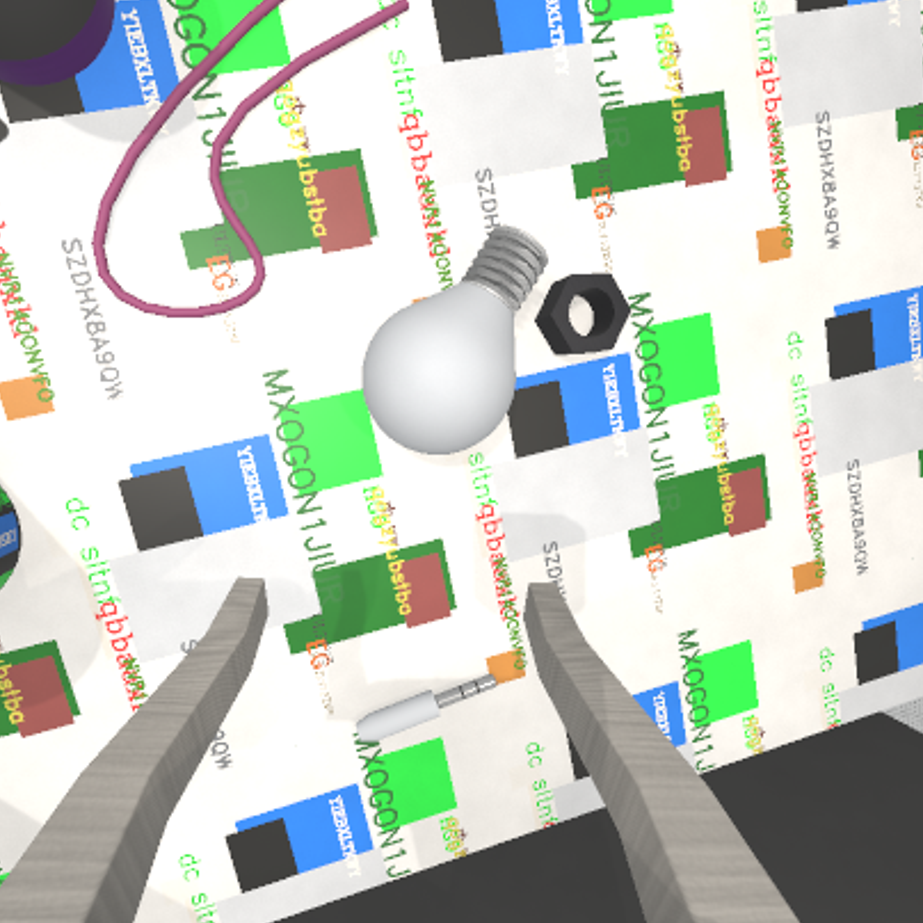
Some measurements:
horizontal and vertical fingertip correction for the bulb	18 millimeters right, then 43 millimeters up
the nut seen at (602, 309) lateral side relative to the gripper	right
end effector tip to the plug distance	130 millimeters
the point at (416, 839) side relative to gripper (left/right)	right
